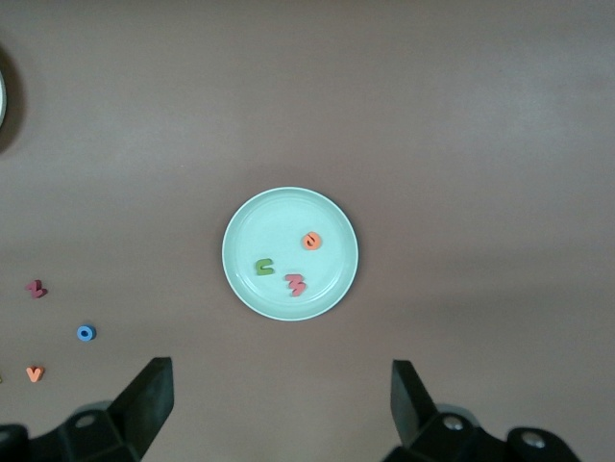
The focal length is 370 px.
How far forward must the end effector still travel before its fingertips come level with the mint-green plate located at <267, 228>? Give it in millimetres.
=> 401
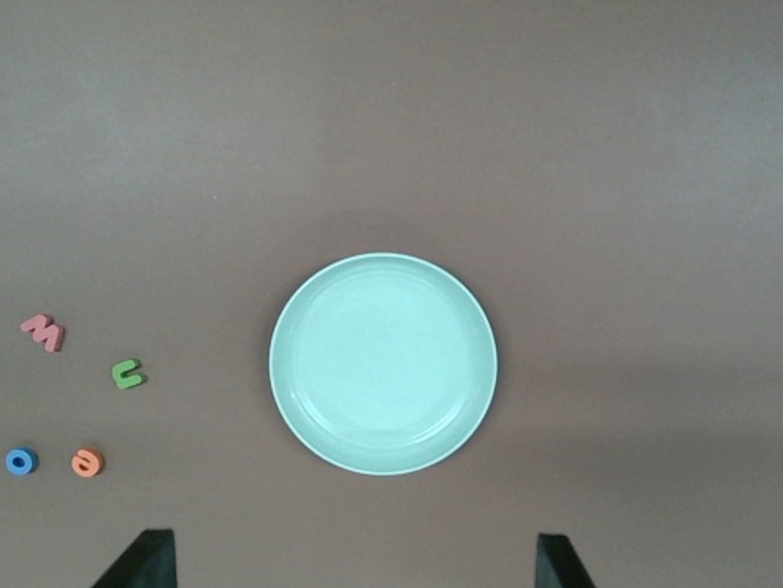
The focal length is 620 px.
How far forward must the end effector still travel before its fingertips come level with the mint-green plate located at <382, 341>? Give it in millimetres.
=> 392
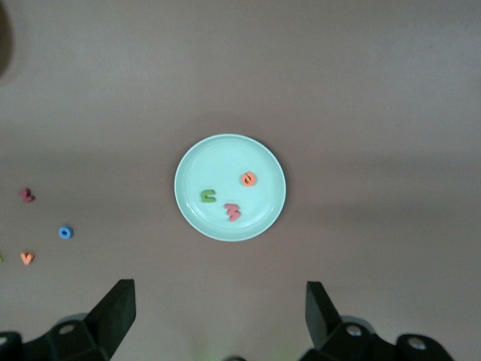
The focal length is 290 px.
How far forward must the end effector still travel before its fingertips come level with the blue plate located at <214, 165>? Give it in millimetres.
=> 373
